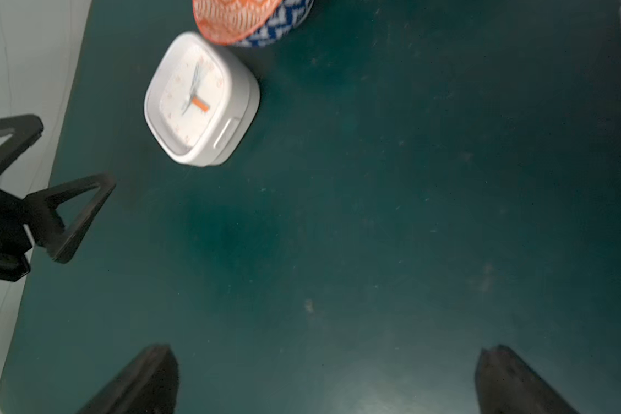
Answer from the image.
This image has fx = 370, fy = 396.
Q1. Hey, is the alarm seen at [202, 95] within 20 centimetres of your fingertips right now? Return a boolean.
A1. False

